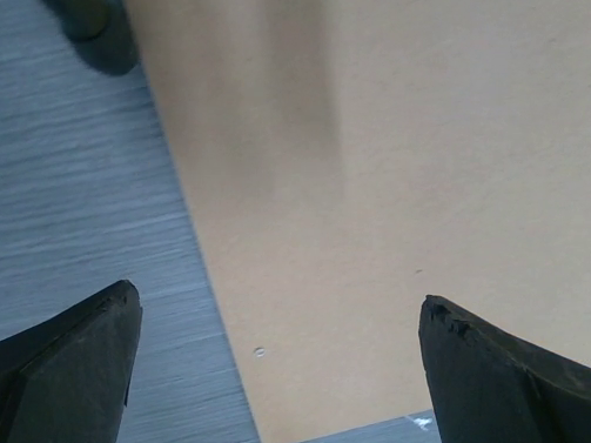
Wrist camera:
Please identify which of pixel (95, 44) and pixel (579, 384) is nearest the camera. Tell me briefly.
Of pixel (95, 44) and pixel (579, 384), the camera is closer to pixel (579, 384).
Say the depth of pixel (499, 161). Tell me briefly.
Relative to the camera, pixel (499, 161) sits at a depth of 21.5 centimetres.
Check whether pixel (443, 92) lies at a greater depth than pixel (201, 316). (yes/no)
no
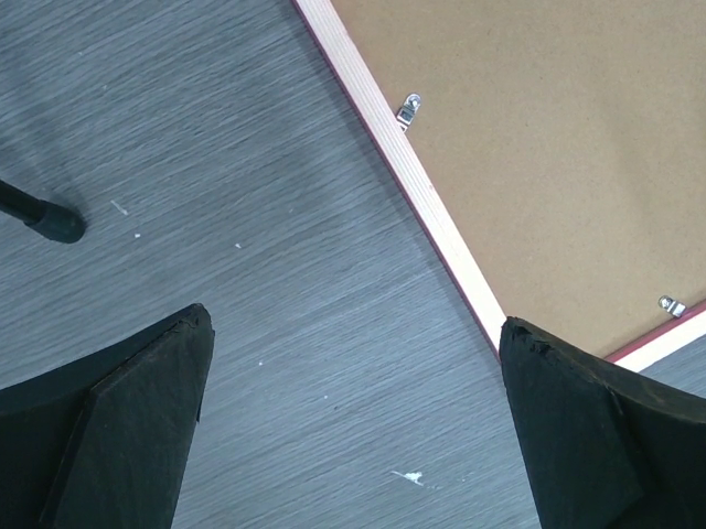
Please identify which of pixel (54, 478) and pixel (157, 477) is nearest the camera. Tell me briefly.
Of pixel (54, 478) and pixel (157, 477), the camera is closer to pixel (54, 478).
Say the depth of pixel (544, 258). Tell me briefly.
Relative to the camera, pixel (544, 258) sits at a depth of 27.6 centimetres.
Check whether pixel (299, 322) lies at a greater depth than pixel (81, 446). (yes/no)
yes
